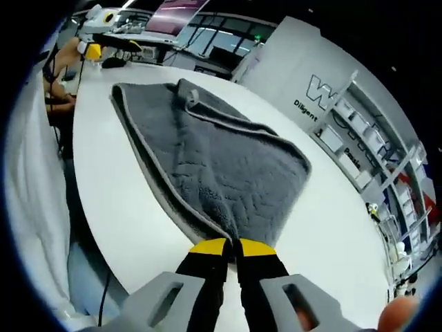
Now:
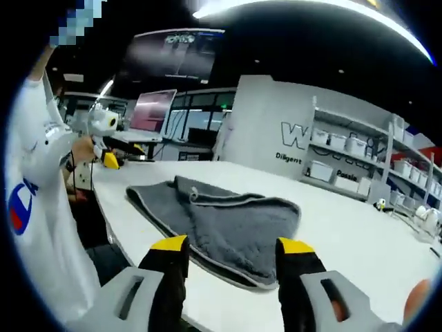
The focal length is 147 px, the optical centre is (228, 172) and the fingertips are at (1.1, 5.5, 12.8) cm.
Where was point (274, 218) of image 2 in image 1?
[282, 167]
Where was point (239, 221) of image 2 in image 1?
[240, 154]
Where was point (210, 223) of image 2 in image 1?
[201, 146]
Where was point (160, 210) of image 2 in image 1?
[143, 114]
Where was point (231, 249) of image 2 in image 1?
[219, 194]
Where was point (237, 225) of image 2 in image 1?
[237, 159]
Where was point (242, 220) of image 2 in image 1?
[245, 154]
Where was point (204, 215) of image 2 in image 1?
[197, 132]
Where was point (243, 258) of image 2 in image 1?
[230, 214]
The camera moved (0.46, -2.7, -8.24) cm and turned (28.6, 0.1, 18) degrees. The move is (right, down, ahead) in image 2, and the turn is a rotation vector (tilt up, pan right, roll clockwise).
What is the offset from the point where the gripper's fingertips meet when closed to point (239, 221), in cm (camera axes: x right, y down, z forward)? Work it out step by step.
Same point in image 1: (240, 154)
Lens distortion: small
Without the rotation = (240, 154) rotated by (-28.6, -0.1, -18) degrees = (246, 226)
Disparity in x = 246 - 239 = 7 px, too small to triangulate
Estimated depth ≈ 30.2 cm
Right of the camera ≈ 2.3 cm
Down from the camera ≈ 10.7 cm
From the fingertips = (right, down, depth) - fingertips = (2.3, 10.7, 30.2) - (1.1, 5.5, 12.8) = (1.2, 5.2, 17.4) cm
Between the fingers? no
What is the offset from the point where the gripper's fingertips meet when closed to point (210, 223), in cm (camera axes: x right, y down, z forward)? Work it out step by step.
Same point in image 1: (201, 146)
Lens distortion: small
Without the rotation = (201, 146) rotated by (-28.6, -0.1, -18) degrees = (204, 231)
Disparity in y = 231 - 223 = 8 px, too small to triangulate
Estimated depth ≈ 25.2 cm
Right of the camera ≈ -3.3 cm
Down from the camera ≈ 9.3 cm
From the fingertips = (right, down, depth) - fingertips = (-3.3, 9.3, 25.2) - (1.1, 5.5, 12.8) = (-4.4, 3.8, 12.4) cm
Between the fingers? no
